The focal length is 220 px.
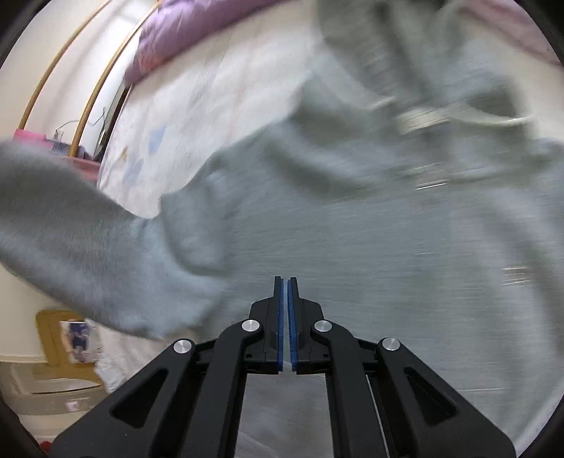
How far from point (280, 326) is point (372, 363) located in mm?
39

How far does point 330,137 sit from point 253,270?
15.9 cm

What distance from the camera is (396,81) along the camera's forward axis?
0.17 metres

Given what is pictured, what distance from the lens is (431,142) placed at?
0.507 ft

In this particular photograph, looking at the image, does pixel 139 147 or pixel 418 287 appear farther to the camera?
pixel 139 147

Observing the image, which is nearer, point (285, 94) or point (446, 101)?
point (446, 101)

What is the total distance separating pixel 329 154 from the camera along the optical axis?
20.1 centimetres

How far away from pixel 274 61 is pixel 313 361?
0.35 meters

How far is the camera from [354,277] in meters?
0.18

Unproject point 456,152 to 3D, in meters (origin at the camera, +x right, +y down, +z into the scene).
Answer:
(0.162, -0.071, 0.142)

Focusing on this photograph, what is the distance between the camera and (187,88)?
1.082ft

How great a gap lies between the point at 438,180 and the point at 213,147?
275 mm

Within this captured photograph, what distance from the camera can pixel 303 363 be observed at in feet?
0.20

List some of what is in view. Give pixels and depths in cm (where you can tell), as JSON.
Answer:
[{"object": "raised sleeve", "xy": [70, 218]}, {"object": "drawstrings", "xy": [440, 116], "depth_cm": 14.7}, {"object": "grey hoodie", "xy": [369, 229], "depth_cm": 18.0}]

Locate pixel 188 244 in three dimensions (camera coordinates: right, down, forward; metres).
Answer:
(-0.120, 0.020, 0.260)

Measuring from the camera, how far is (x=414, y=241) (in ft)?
0.53

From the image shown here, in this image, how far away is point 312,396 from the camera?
187 mm

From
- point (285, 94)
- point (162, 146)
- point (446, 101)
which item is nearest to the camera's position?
point (446, 101)
